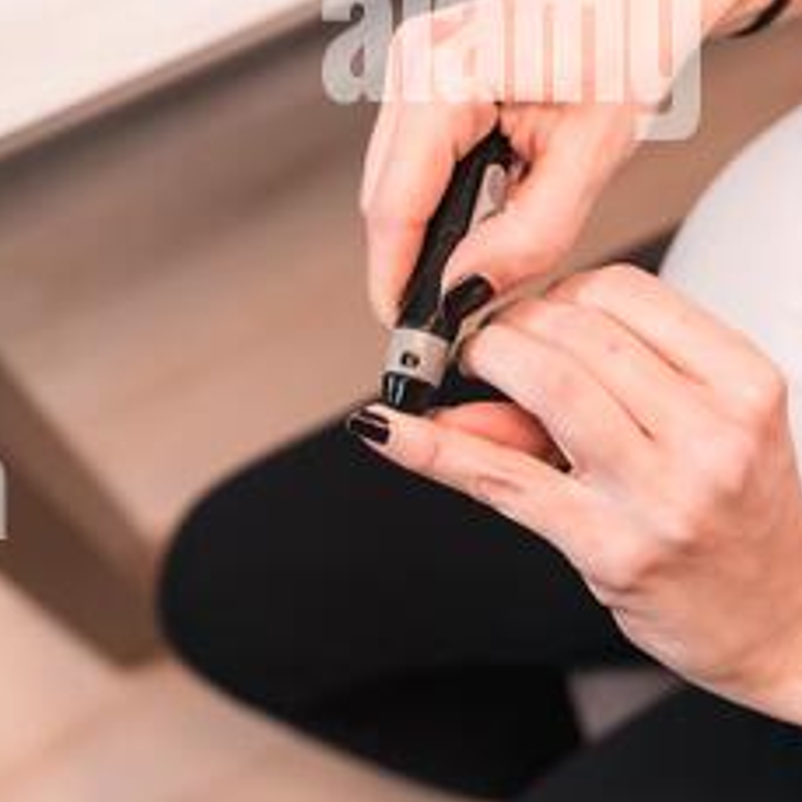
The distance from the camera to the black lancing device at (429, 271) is 71.1 centimetres.
